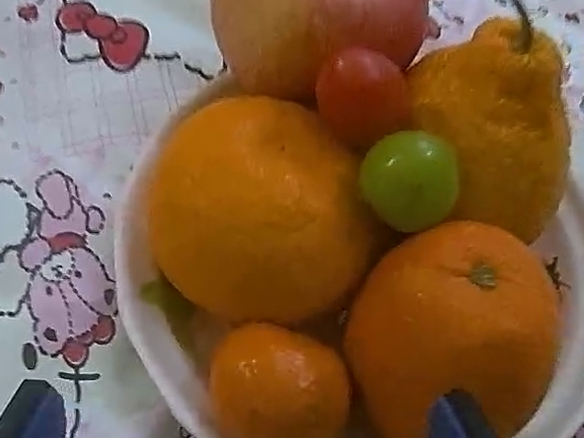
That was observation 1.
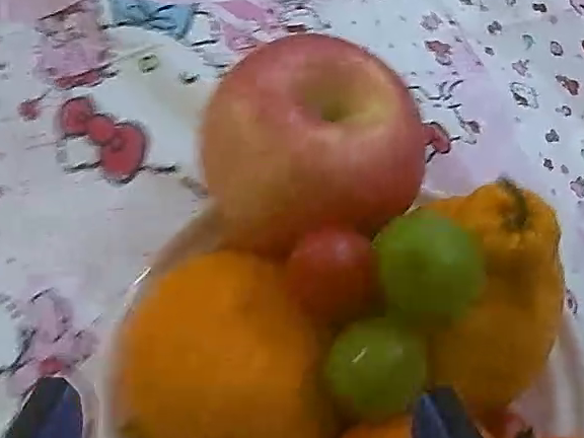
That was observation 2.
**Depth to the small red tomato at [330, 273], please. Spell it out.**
one hundred eighty-three millimetres

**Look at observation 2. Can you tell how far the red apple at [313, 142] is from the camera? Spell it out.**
one hundred ninety-four millimetres

